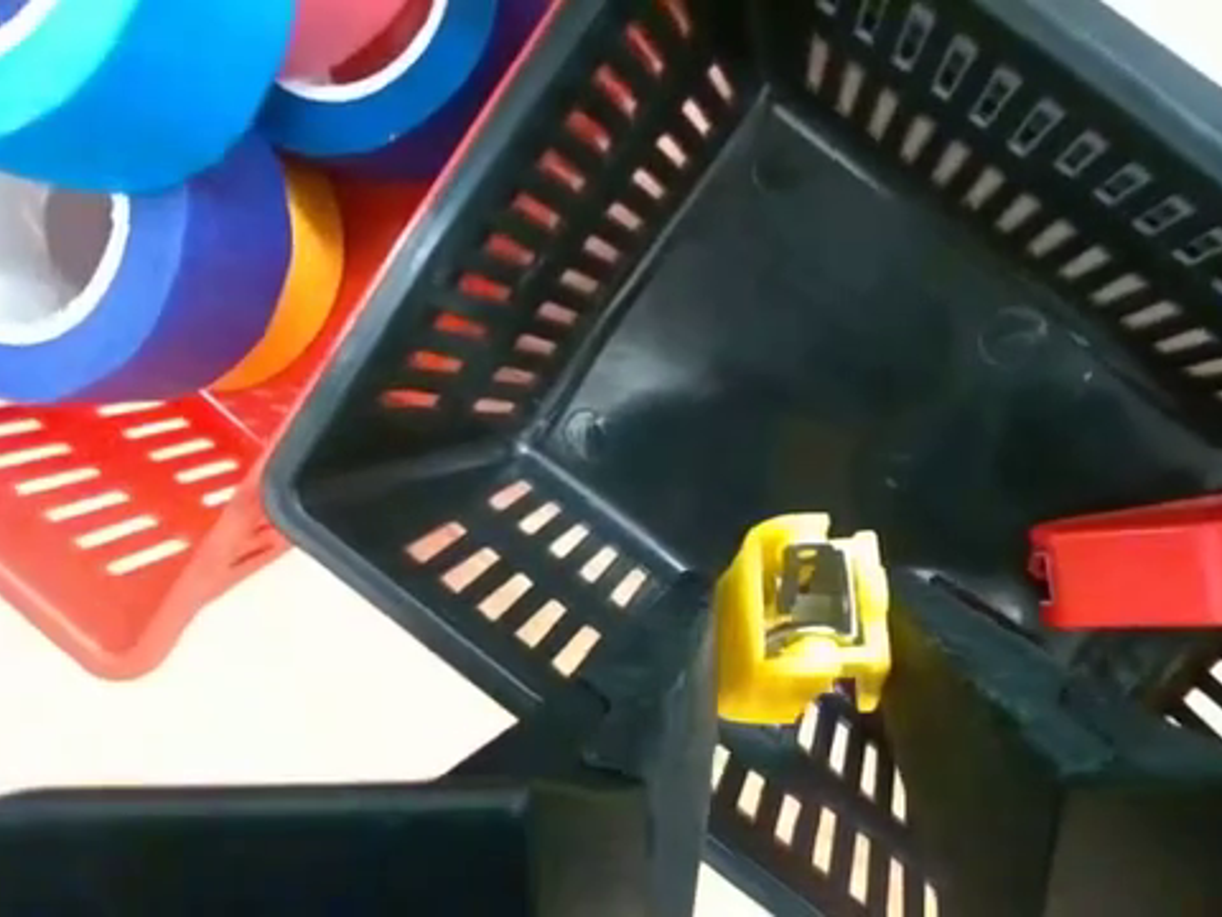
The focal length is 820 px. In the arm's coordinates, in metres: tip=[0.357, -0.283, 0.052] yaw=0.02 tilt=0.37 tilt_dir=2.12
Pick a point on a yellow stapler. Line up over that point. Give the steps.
Yellow stapler: at (800, 612)
Where the gripper would land: (807, 597)
Offset right in the picture ≈ 0.000 m
Offset up in the picture ≈ 0.001 m
Picture right, in the arm's axes = (cos(yaw), sin(yaw)) = (cos(0.02), sin(0.02)) = (1.000, 0.020)
Picture up, in the arm's axes = (-sin(yaw), cos(yaw)) = (-0.020, 1.000)
Move = offset right × picture right + offset up × picture up = 0.000 × (1.000, 0.020) + 0.001 × (-0.020, 1.000) = (0.000, 0.001) m
Goal = tip + move = (0.357, -0.283) + (0.000, 0.001) = (0.357, -0.282) m
Distance to move = √(0.000² + 0.001²) = 0.001 m
Lined up before moving (within 0.02 m)? 0.001 < 0.02, so yes
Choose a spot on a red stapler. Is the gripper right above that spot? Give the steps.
Red stapler: at (1162, 566)
Where the gripper would land: (807, 597)
Offset right in the picture ≈ 0.054 m
Offset up in the picture ≈ 0.000 m
Picture right, in the arm's axes = (cos(yaw), sin(yaw)) = (cos(0.02), sin(0.02)) = (1.000, 0.020)
Picture up, in the arm's axes = (-sin(yaw), cos(yaw)) = (-0.020, 1.000)
Move = offset right × picture right + offset up × picture up = 0.054 × (1.000, 0.020) + 0.000 × (-0.020, 1.000) = (0.054, 0.001) m
Goal = tip + move = (0.357, -0.283) + (0.054, 0.001) = (0.411, -0.282) m
Distance to move = √(0.054² + 0.001²) = 0.054 m
Lined up (within 0.02 m)? 0.054 ≥ 0.02, so no
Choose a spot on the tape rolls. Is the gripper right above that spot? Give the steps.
Tape rolls: at (92, 154)
Where the gripper would land: (807, 597)
Offset right in the picture ≈ -0.093 m
Offset up in the picture ≈ 0.059 m
Picture right, in the arm's axes = (cos(yaw), sin(yaw)) = (cos(0.02), sin(0.02)) = (1.000, 0.020)
Picture up, in the arm's axes = (-sin(yaw), cos(yaw)) = (-0.020, 1.000)
Move = offset right × picture right + offset up × picture up = -0.093 × (1.000, 0.020) + 0.059 × (-0.020, 1.000) = (-0.094, 0.057) m
Goal = tip + move = (0.357, -0.283) + (-0.094, 0.057) = (0.263, -0.226) m
Distance to move = √((-0.094)² + 0.057²) = 0.110 m
Lined up (within 0.02 m)? 0.110 ≥ 0.02, so no
